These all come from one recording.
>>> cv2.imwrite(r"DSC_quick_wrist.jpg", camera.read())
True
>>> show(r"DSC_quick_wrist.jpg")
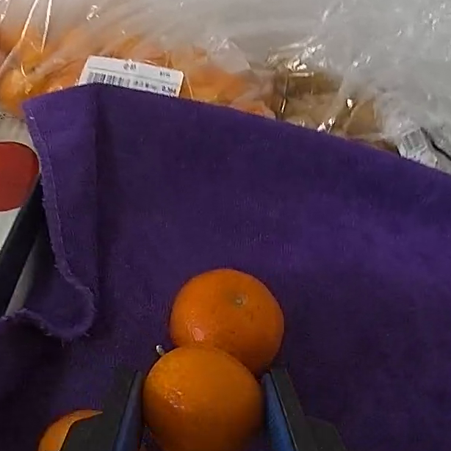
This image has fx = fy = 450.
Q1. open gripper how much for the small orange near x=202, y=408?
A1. Best guess: 0.031 meters.

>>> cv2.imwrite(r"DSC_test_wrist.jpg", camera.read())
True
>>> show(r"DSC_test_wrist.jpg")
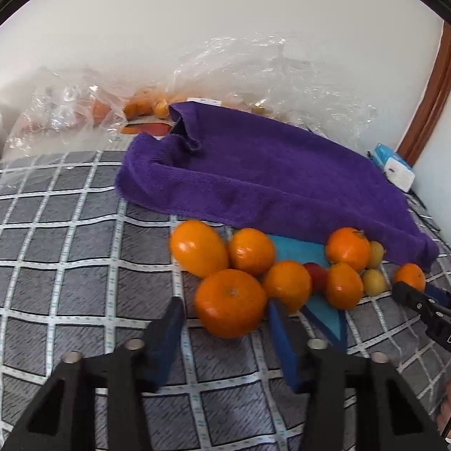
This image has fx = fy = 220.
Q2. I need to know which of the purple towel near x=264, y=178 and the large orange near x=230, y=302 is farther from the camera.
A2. The purple towel is more distant.

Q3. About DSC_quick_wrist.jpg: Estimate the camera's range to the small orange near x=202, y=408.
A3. 0.102 meters.

